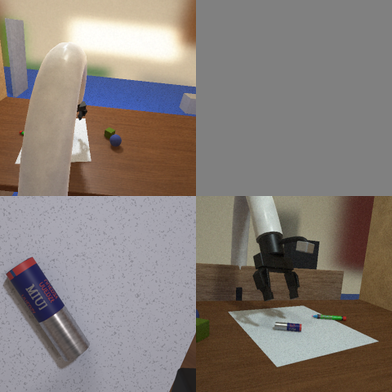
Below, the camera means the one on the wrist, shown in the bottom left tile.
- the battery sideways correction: Left: 0.01 m.
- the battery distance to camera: 0.19 m.
